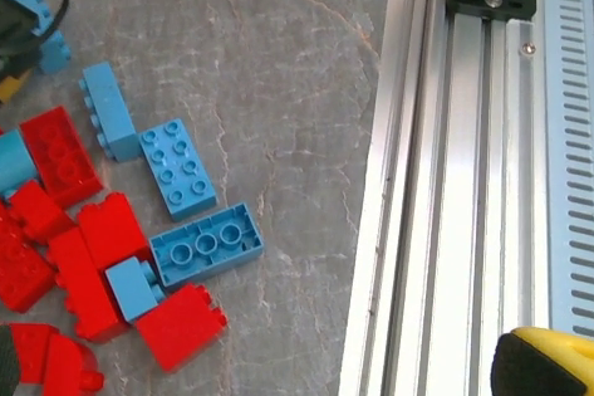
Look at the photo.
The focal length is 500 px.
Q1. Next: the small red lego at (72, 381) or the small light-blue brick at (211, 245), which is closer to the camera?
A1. It looks like the small red lego is nearer.

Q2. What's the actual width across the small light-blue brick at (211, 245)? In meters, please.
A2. It's about 0.034 m across.

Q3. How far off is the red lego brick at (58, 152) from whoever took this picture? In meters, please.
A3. 0.327 m, roughly.

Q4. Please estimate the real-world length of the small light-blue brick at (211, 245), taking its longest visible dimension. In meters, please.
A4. 0.065 m, roughly.

